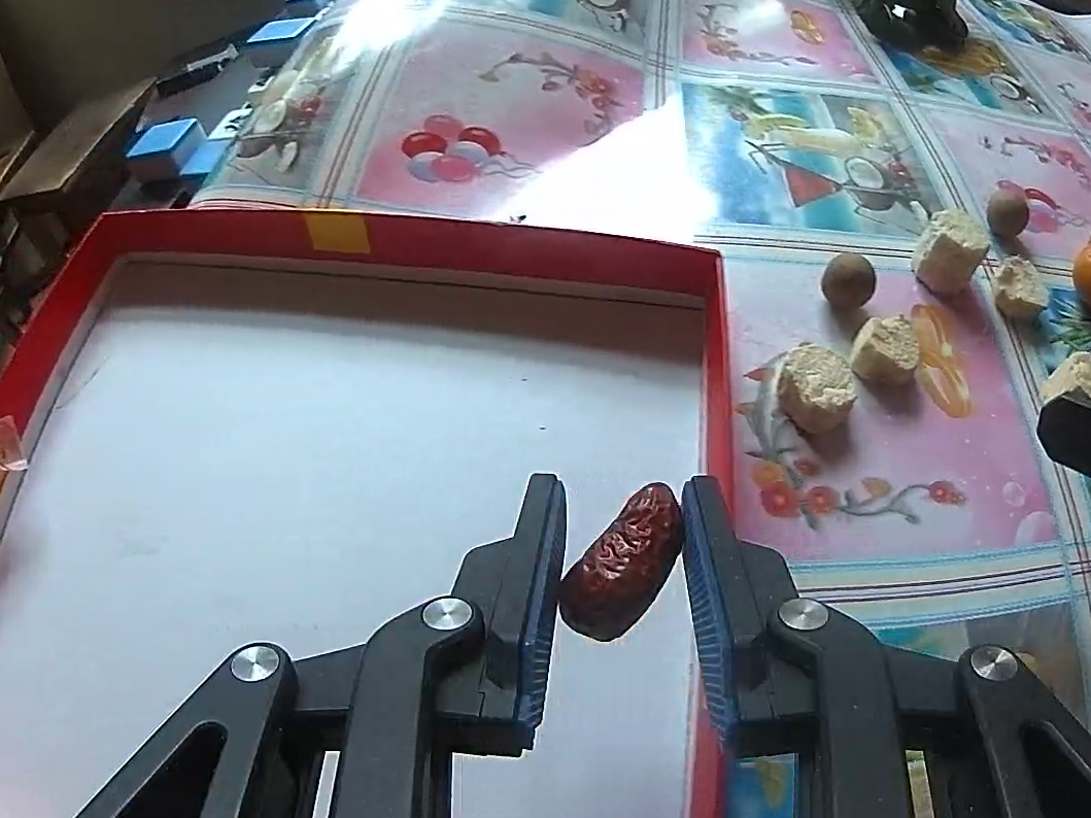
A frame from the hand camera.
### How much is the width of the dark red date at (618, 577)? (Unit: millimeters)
14 mm

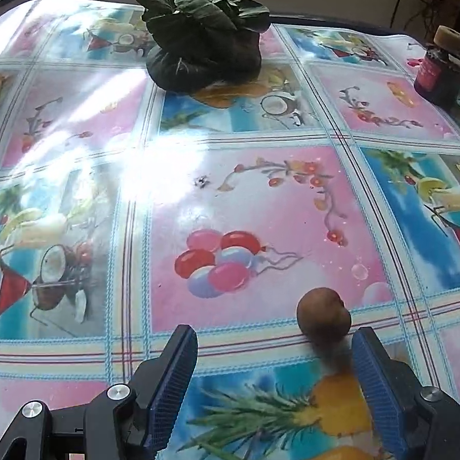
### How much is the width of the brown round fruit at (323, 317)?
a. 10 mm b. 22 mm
b

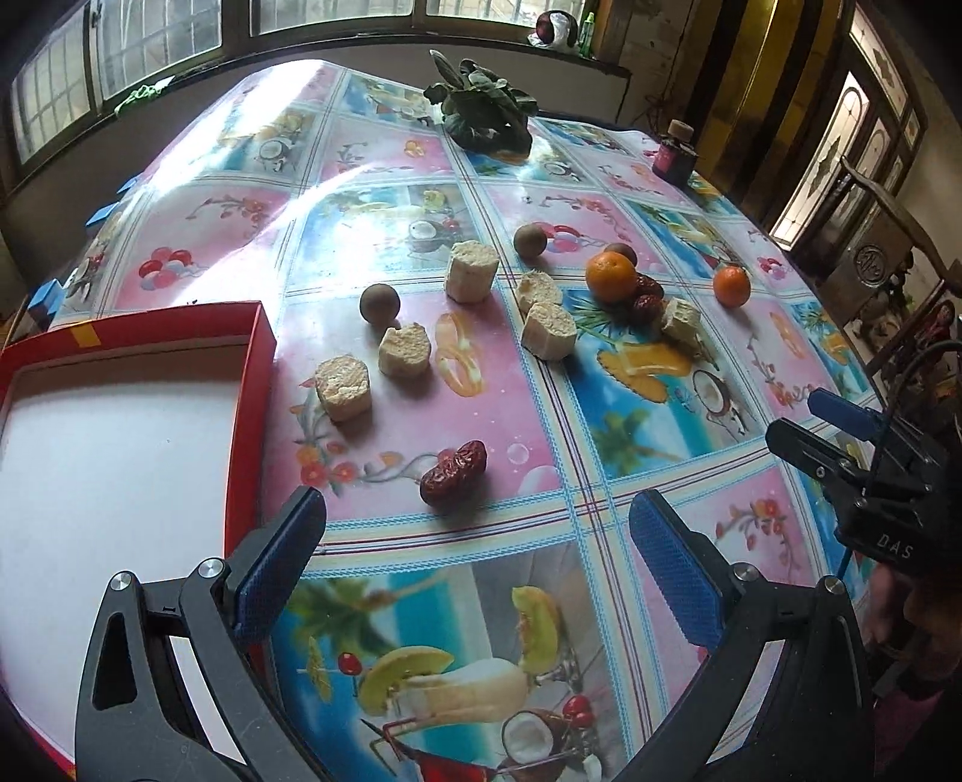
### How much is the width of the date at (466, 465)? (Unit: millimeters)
14 mm

